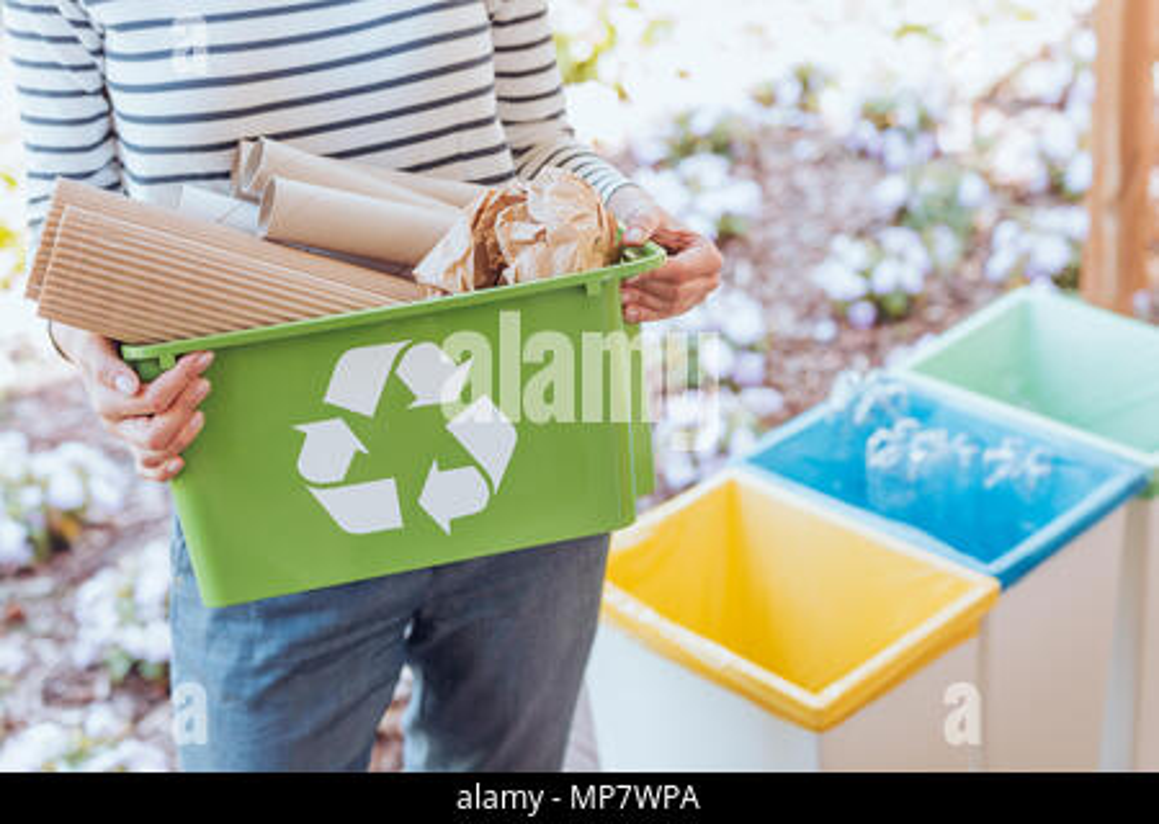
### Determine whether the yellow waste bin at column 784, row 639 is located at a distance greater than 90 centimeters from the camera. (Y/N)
Y

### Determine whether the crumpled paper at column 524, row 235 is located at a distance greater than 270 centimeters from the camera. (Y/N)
N

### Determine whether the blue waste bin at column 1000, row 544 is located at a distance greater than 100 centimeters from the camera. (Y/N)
Y

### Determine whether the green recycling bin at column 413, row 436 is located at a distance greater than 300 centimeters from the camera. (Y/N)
N

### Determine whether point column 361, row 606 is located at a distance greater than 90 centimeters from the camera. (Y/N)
Y

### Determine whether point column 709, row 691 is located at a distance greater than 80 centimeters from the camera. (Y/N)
Y

